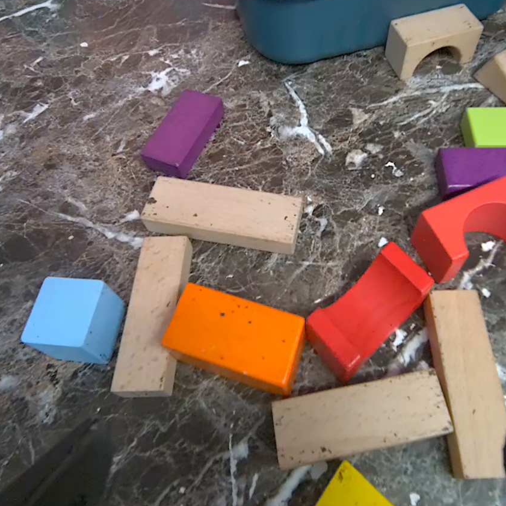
If the green cube @ 489,126 had been mistakenly moved to exactly where the light blue cube @ 76,316 is, which way would it need to go back in the image, left or right?
Right
If the green cube @ 489,126 were shoved to the left across the picture, would it head toward the edge or the middle?
The middle
If the wrist camera rolled 180 degrees about its lens axis, on which side of the orange block @ 232,336 would the light blue cube @ 76,316 appear, left or right?
Right
Sorting the green cube @ 489,126 and the orange block @ 232,336 by pixel row counted from the top, largest first, which ends up first in the list: the orange block @ 232,336 or the green cube @ 489,126?
The orange block
